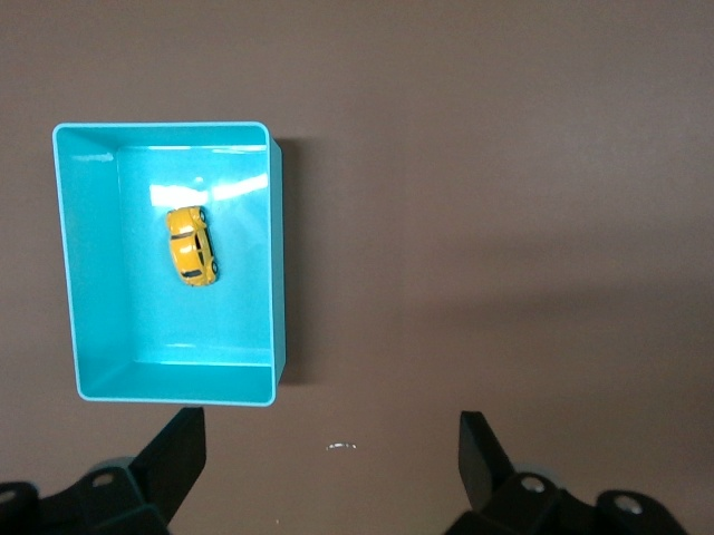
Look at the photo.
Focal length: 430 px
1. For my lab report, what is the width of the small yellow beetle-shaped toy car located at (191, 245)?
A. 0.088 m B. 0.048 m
B
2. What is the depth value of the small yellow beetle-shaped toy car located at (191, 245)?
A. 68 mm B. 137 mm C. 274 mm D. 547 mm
D
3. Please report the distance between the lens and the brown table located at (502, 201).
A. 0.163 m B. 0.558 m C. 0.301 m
B
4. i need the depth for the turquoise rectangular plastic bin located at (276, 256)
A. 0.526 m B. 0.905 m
A
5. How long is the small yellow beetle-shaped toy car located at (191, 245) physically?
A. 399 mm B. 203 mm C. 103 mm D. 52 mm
C
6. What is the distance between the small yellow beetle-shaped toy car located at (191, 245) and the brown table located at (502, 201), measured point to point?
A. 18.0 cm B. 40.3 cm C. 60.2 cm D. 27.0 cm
B
